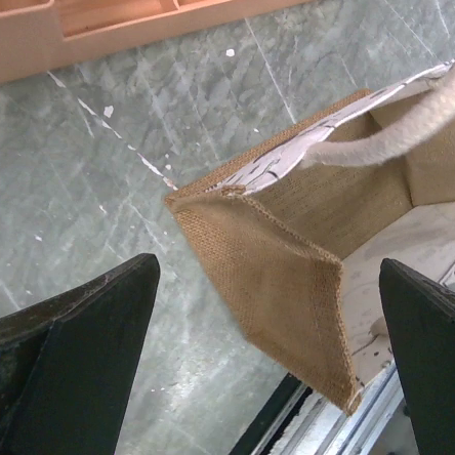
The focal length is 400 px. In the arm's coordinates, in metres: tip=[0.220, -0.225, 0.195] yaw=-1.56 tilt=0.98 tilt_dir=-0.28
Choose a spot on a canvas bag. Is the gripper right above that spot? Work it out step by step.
Canvas bag: at (284, 237)
Spot straight below the gripper: (185, 245)
Offset right in the image ≈ 0.027 m
Offset up in the image ≈ 0.009 m
Image right, in the arm's axes = (cos(yaw), sin(yaw)) = (cos(-1.56), sin(-1.56)) = (0.011, -1.000)
Image up, in the arm's axes = (-sin(yaw), cos(yaw)) = (1.000, 0.011)
Move = offset right * image right + offset up * image up = 0.027 * (0.011, -1.000) + 0.009 * (1.000, 0.011) = (0.009, -0.027) m
New position = tip + move = (0.220, -0.225) + (0.009, -0.027) = (0.229, -0.252) m
Length of the move = sqrt(0.009^2 + (-0.027)^2) = 0.028 m
Lined up (within 0.02 m)? 0.028 >= 0.02, so no
